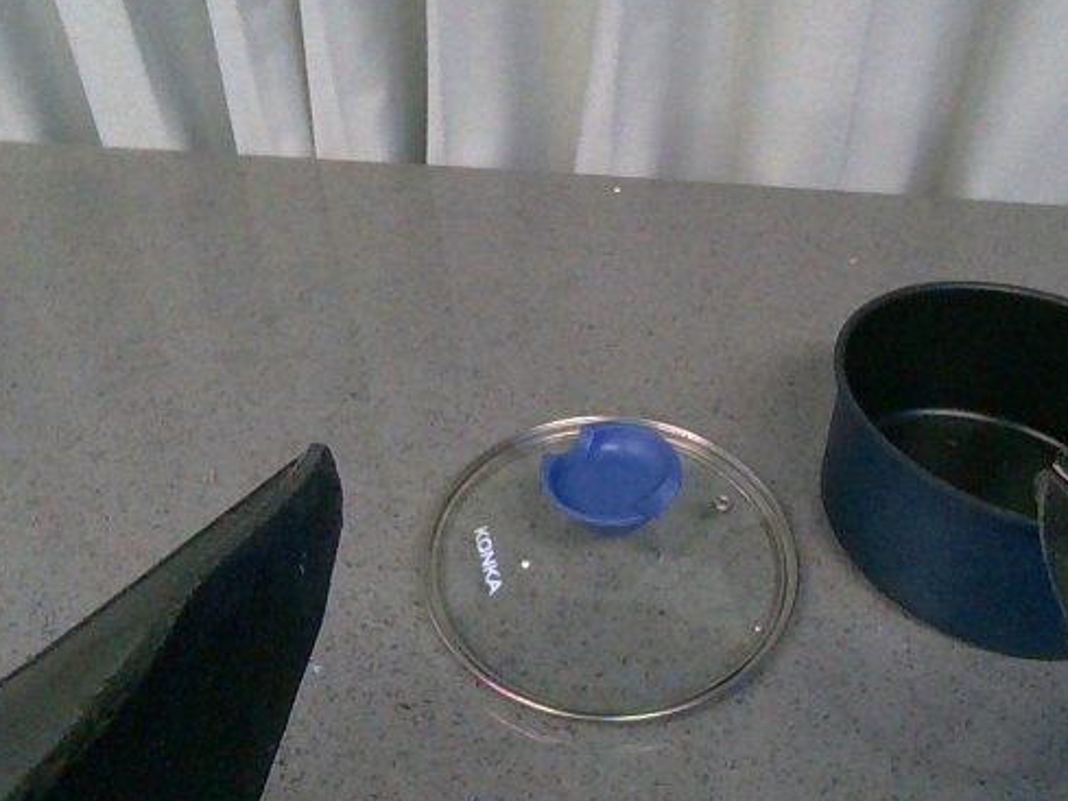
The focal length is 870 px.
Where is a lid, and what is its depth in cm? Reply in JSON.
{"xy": [608, 572], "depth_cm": 38.8}
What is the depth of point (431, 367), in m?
0.517
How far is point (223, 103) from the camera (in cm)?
77.1
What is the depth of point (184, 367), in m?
0.516
